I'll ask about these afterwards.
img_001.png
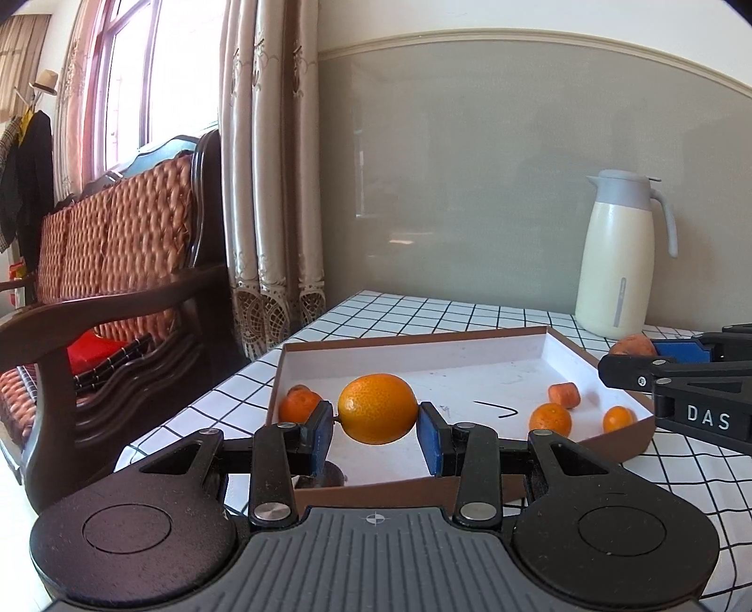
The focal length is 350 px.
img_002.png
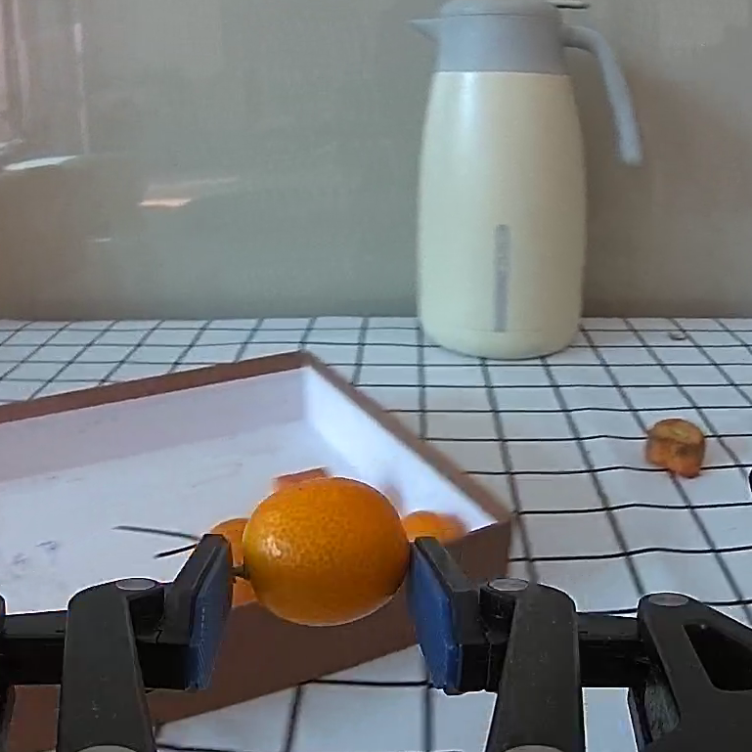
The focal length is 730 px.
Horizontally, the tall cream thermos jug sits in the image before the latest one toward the right.
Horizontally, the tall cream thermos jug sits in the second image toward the right.
